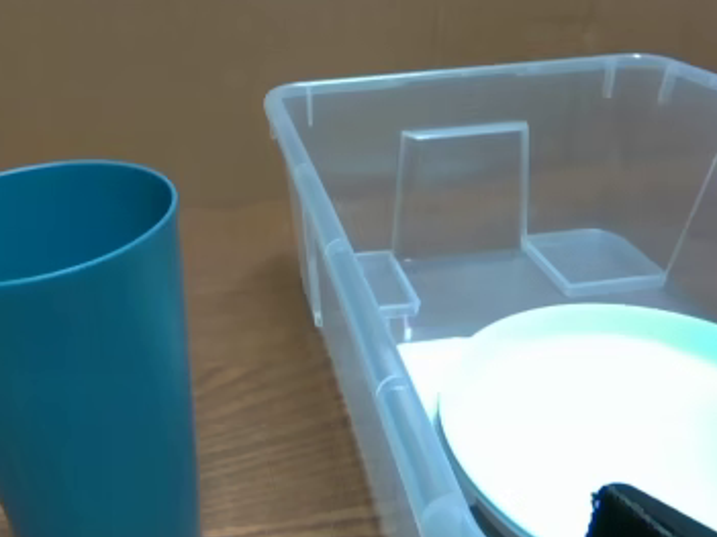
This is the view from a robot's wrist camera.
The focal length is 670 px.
<question>Figure out whether the container at (x=513, y=188) lies left or right of the hand.</question>
<answer>right</answer>
<question>Along the approach axis, how far is the dark cup at (x=35, y=248) ahead of the jaws? (Unit: cm) Leave out the unit.</question>
<answer>16.0</answer>
<question>How far in front of the end effector tip, along its axis, is the container at (x=513, y=188)? (Unit: cm) Leave out the unit.</question>
<answer>38.8</answer>
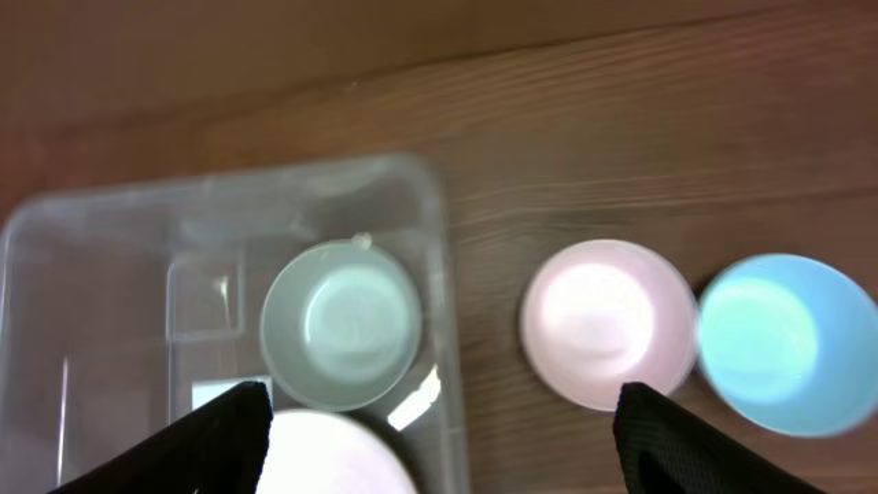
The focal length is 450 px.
<question>Figure out whether the light blue bowl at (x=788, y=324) lies left or right of the hand.</question>
<answer>right</answer>
<question>Along the approach axis, how far is the light blue bowl ahead of the jaws? (Unit: cm) Leave out the unit.</question>
<answer>21.7</answer>
<question>How far in front of the end effector tip, along its axis, is the container at (x=141, y=265)? (Unit: cm) Leave out the unit.</question>
<answer>29.2</answer>
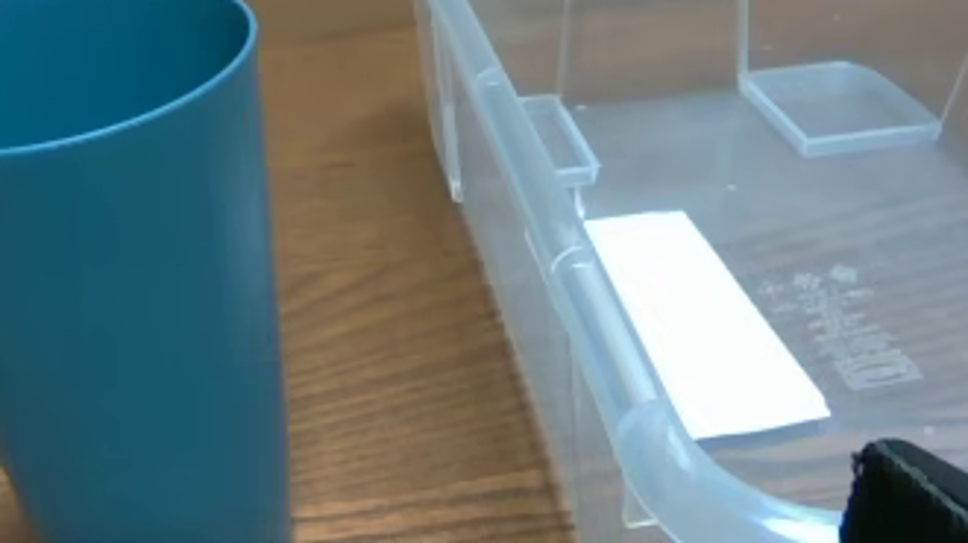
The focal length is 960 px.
<question>Figure out whether the dark cup at (x=54, y=113) lies left or right of the hand.</question>
<answer>left</answer>
<question>Along the approach axis, how far is the container at (x=843, y=236) ahead of the jaws? (Unit: cm) Leave out the unit.</question>
<answer>27.0</answer>
<question>How far in front of the end effector tip, along its axis, is the dark cup at (x=54, y=113)? (Unit: cm) Leave out the unit.</question>
<answer>16.0</answer>
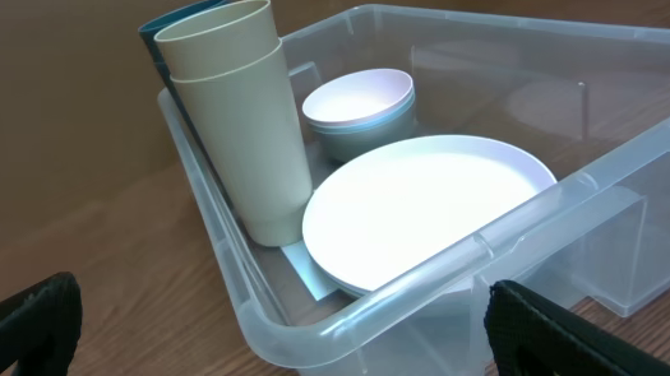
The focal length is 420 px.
<question>Figure out whether the container at (x=573, y=89) lies left or right of the hand.</question>
<answer>right</answer>
<question>Along the approach axis, how far is the container at (x=573, y=89) ahead of the jaws? (Unit: cm) Leave out the unit.</question>
<answer>21.3</answer>
